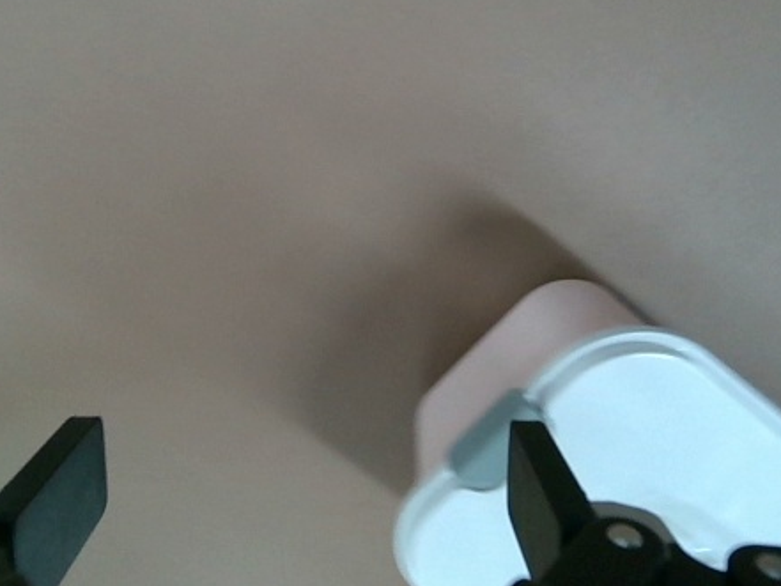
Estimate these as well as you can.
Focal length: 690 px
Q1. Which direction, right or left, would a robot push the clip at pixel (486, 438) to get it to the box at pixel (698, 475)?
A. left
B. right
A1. B

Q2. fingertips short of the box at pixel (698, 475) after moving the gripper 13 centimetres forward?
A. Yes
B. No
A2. A

